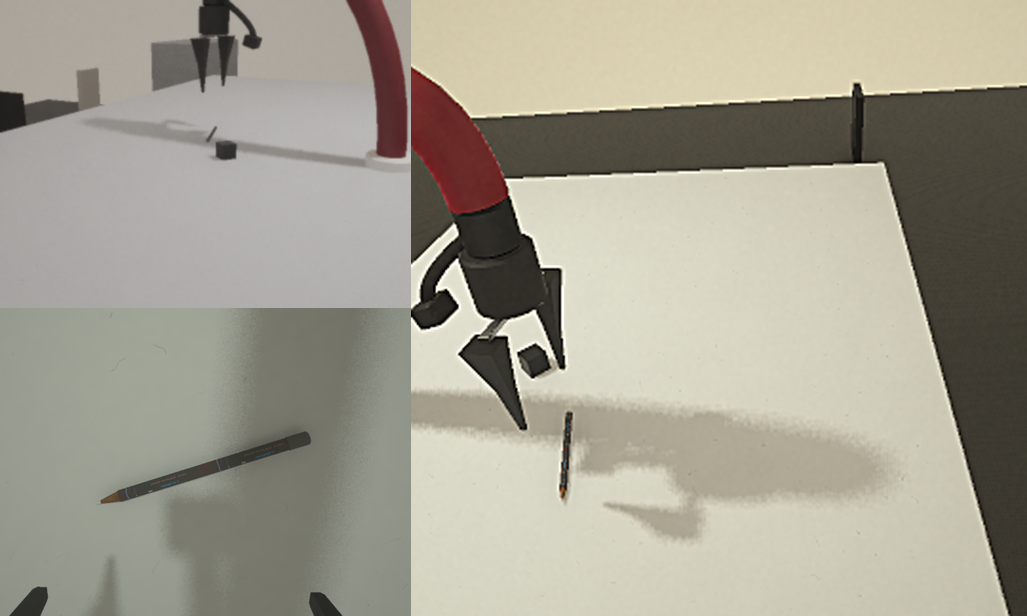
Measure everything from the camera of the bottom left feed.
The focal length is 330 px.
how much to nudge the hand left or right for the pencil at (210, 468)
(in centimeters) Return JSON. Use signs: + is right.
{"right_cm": 1.9}

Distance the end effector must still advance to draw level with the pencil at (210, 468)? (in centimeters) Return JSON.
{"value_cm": 9.4}

